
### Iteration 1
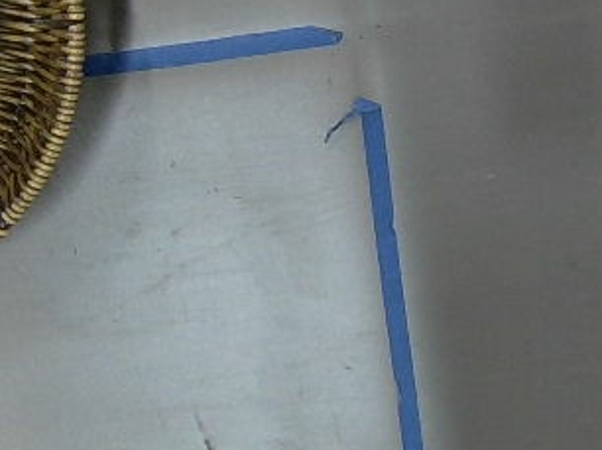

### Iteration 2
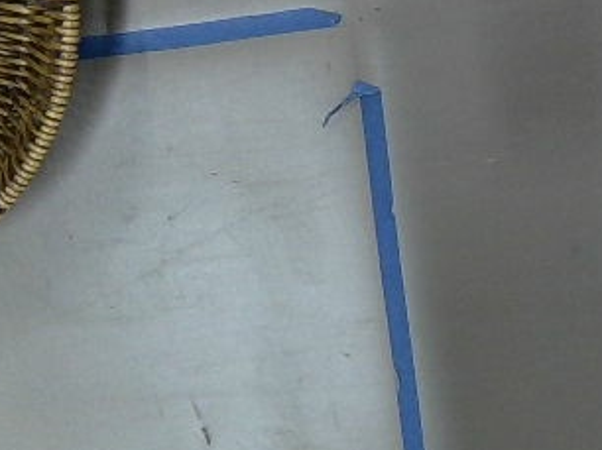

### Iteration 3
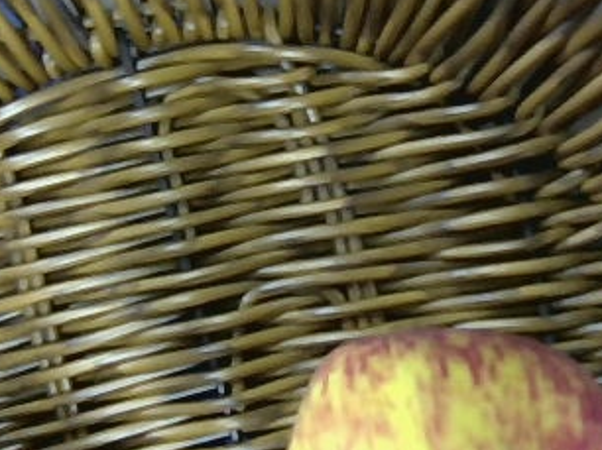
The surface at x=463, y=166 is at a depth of 17.2 centimetres.
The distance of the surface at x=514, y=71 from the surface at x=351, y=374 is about 6.6 centimetres.
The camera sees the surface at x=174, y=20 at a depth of 17.4 centimetres.
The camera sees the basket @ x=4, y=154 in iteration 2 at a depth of 41.8 centimetres.
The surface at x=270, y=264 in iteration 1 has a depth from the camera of 43.6 centimetres.
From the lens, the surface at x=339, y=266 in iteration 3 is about 17.9 centimetres away.
